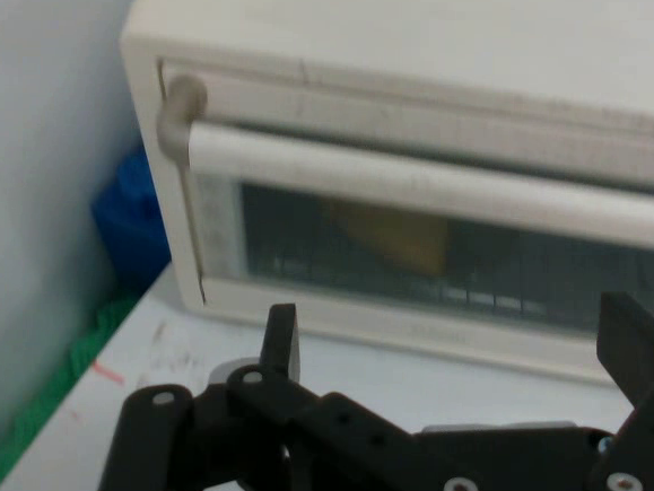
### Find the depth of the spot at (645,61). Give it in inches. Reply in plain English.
The spot at (645,61) has a depth from the camera of 14.4 inches.

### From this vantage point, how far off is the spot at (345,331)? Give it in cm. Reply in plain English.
From where the picture was taken, the spot at (345,331) is about 60.2 centimeters away.

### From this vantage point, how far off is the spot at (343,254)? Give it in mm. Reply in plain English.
The spot at (343,254) sits 554 millimeters from the camera.

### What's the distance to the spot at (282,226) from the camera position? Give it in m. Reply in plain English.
The camera is separated from the spot at (282,226) by 0.518 meters.

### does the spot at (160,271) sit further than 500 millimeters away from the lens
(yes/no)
yes

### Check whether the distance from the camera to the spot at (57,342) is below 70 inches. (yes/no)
yes

